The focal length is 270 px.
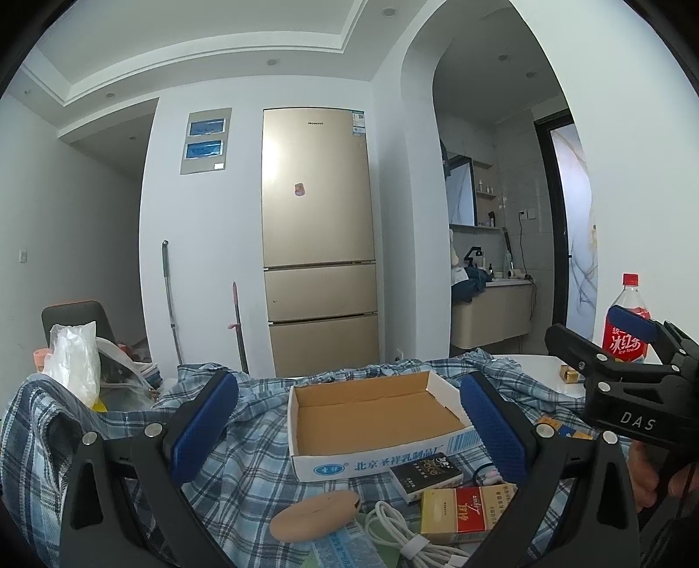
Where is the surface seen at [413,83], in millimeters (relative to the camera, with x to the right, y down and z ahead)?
(405, -1344, 1279)

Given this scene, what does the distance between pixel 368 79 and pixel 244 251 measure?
1.654 metres

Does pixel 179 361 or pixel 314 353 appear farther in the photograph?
pixel 179 361

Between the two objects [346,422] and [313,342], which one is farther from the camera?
[313,342]

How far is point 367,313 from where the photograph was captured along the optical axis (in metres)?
1.288

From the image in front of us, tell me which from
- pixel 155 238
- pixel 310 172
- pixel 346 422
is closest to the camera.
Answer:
pixel 346 422

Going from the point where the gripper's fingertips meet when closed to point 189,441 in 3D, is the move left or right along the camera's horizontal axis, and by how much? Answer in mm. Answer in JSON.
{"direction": "left", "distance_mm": 48}

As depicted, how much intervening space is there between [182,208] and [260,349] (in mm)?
1071

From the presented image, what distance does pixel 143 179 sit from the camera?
132.5 cm

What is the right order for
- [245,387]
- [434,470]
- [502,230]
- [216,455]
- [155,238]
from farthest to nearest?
1. [502,230]
2. [155,238]
3. [245,387]
4. [216,455]
5. [434,470]

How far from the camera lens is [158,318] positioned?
57.43 inches

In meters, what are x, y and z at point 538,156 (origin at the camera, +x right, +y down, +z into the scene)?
(1.536, -1.131, 1.571)

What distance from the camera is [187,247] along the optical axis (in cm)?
147.7

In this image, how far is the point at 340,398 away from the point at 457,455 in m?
0.211

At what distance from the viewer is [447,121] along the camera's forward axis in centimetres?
185.0

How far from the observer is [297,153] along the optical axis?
112.4cm

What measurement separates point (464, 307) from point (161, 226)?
201.2cm

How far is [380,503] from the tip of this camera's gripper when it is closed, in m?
0.146

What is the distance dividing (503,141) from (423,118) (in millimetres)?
1159

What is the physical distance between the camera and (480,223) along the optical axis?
1.991 meters

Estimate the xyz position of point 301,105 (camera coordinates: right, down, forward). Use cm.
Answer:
(-34.4, -135.3, 155.7)

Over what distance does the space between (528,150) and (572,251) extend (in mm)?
924

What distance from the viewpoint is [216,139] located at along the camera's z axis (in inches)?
56.52

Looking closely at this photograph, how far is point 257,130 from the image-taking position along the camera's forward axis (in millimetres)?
1505

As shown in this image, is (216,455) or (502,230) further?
(502,230)

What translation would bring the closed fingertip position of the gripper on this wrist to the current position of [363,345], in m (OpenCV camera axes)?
(0.068, 0.214, 1.167)

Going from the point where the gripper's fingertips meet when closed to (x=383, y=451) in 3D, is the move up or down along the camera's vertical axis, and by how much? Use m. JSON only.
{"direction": "down", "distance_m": 0.126}
